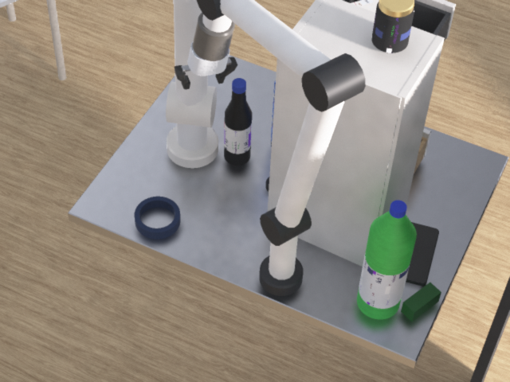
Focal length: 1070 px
Which one is closer up, the jar @ (393, 25) or the block @ (421, 302)? Return JSON.
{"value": "jar"}
I want to know how far the bottle @ (386, 263) is from the camera. In metres, please. Return JSON.
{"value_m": 2.01}
Give me the direct distance from the bottle @ (386, 263) to the jar @ (393, 25). In metres, please. Return JSON.
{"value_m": 0.45}
